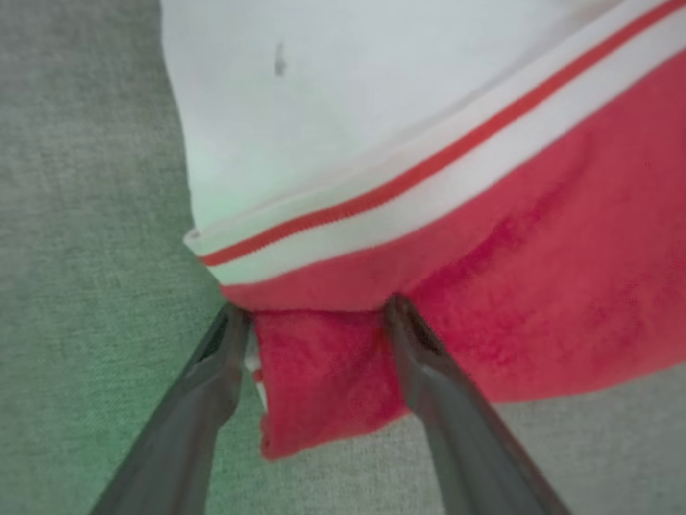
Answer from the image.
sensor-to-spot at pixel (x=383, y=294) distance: 10 centimeters
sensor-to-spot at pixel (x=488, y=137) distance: 10 centimeters
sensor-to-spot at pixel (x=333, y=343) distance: 10 centimeters
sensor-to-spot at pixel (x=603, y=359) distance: 12 centimeters
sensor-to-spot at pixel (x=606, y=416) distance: 13 centimeters
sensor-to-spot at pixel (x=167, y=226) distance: 9 centimeters
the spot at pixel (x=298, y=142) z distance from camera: 9 centimeters
